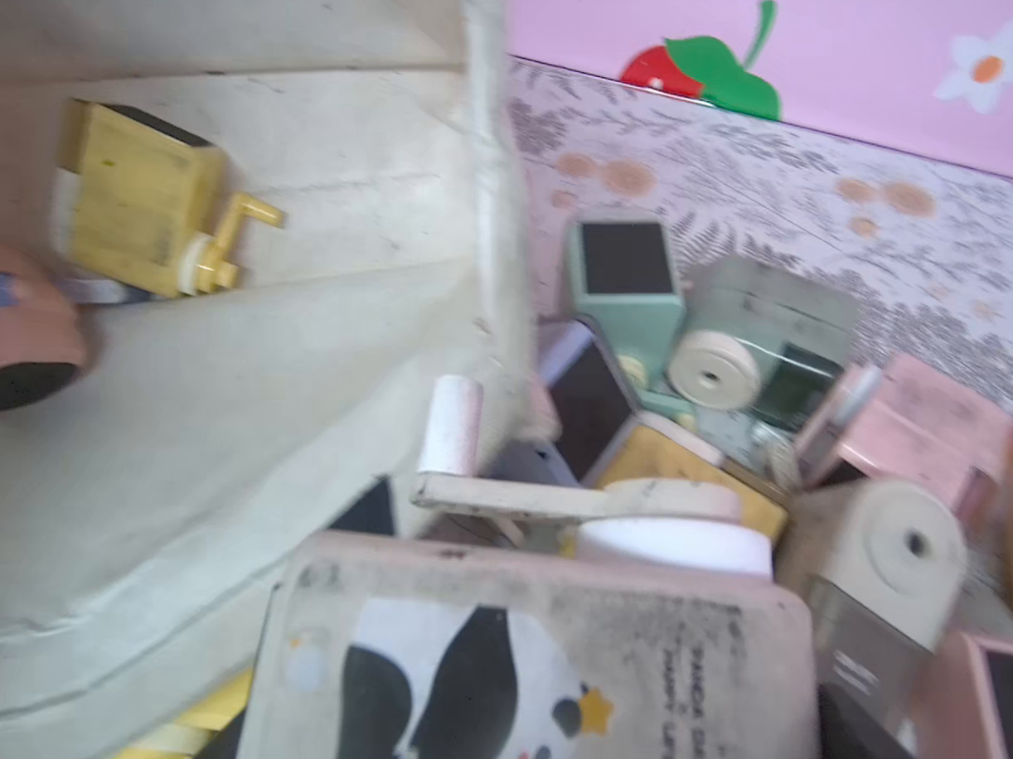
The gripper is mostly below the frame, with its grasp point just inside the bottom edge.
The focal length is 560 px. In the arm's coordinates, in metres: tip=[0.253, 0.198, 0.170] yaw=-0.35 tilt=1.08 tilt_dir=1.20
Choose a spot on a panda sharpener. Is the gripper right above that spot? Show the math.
Panda sharpener: pixel (529, 723)
Going straight down, the gripper lands at: (545, 730)
Gap right in the picture ≈ -0.004 m
Gap up in the picture ≈ -0.004 m
Picture right, in the arm's axes = (cos(yaw), sin(yaw)) = (cos(-0.35), sin(-0.35)) = (0.939, -0.343)
Picture up, in the arm's axes = (-sin(yaw), cos(yaw)) = (0.343, 0.939)
Move = gap right · picture right + gap up · picture up = -0.004 · (0.939, -0.343) + (-0.004) · (0.343, 0.939) = (-0.005, -0.002) m
Goal = tip + move = (0.253, 0.198) + (-0.005, -0.002) = (0.248, 0.196) m
Distance to move = √((-0.005)² + (-0.002)²) = 0.005 m
Lined up (within 0.02 m)? 0.005 < 0.02, so yes
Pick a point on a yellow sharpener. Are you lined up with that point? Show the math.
Yellow sharpener: pixel (144, 197)
Going straight down, the gripper lands at: (545, 730)
Gap right in the picture ≈ -0.210 m
Gap up in the picture ≈ 0.243 m
Picture right, in the arm's axes = (cos(yaw), sin(yaw)) = (cos(-0.35), sin(-0.35)) = (0.939, -0.343)
Picture up, in the arm's axes = (-sin(yaw), cos(yaw)) = (0.343, 0.939)
Move = gap right · picture right + gap up · picture up = -0.210 · (0.939, -0.343) + 0.243 · (0.343, 0.939) = (-0.114, 0.300) m
Goal = tip + move = (0.253, 0.198) + (-0.114, 0.300) = (0.139, 0.498) m
Distance to move = √((-0.114)² + 0.300²) = 0.321 m
Lined up (within 0.02 m)? 0.321 ≥ 0.02, so no
